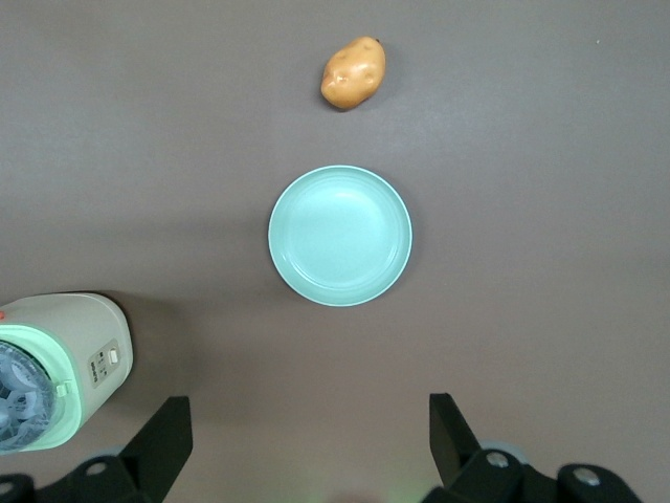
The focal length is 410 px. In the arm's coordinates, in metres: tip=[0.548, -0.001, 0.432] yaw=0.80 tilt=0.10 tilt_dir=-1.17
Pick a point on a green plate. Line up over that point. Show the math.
Green plate: at (340, 235)
Going straight down, the gripper lands at: (345, 224)
Error right in the picture ≈ -0.006 m
Error up in the picture ≈ -0.015 m
Picture right, in the arm's axes = (cos(yaw), sin(yaw)) = (cos(0.80), sin(0.80)) = (0.697, 0.717)
Picture up, in the arm's axes = (-sin(yaw), cos(yaw)) = (-0.717, 0.697)
Move = error right × picture right + error up × picture up = -0.006 × (0.697, 0.717) + (-0.015) × (-0.717, 0.697) = (0.007, -0.015) m
Target = tip + move = (0.548, -0.001) + (0.007, -0.015) = (0.555, -0.016) m
Length of the move = √(0.007² + (-0.015)²) = 0.017 m
Lined up before moving (within 0.02 m)? 0.017 < 0.02, so yes
